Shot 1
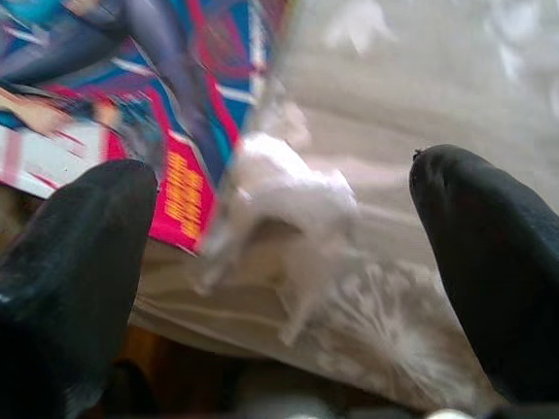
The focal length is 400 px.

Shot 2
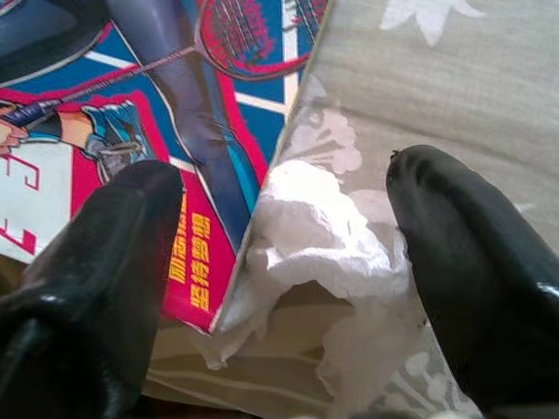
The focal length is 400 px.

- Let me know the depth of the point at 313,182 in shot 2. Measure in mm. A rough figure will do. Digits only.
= 113
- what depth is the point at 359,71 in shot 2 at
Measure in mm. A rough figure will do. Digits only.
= 119
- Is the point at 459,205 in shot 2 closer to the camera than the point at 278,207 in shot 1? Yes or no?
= Yes.
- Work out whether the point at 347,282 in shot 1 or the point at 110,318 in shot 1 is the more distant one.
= point at 347,282 in shot 1
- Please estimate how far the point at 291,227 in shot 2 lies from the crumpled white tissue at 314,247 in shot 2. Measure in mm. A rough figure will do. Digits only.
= 9
